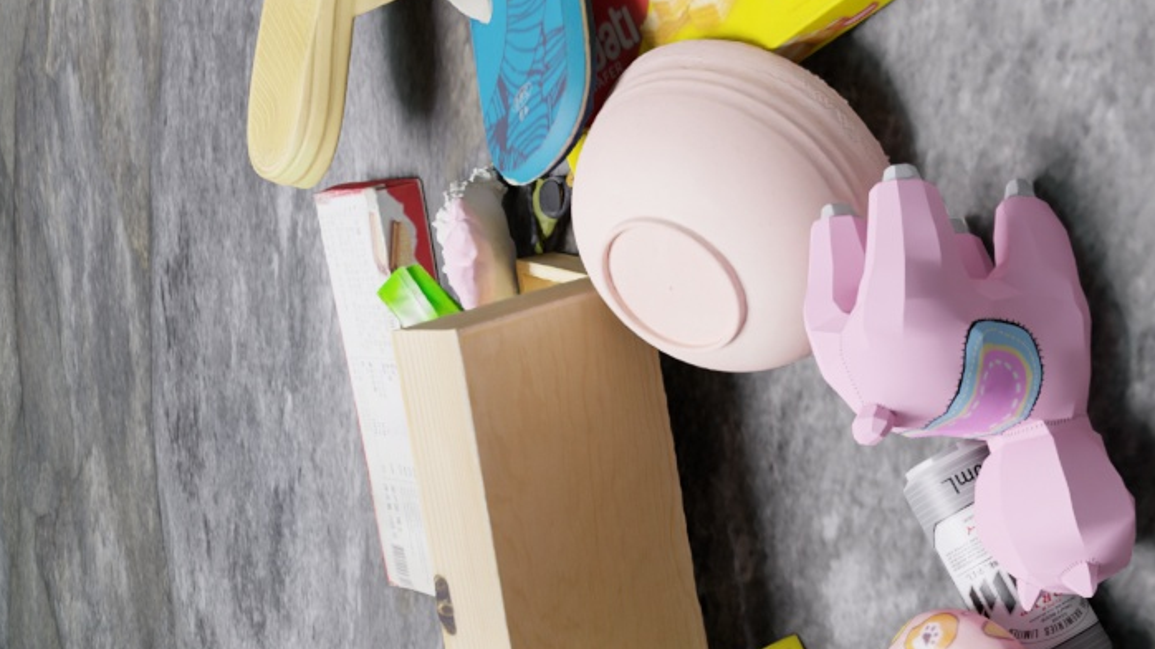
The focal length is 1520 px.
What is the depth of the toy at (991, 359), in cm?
56.1
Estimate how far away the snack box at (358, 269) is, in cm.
99.6
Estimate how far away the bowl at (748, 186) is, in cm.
64.3
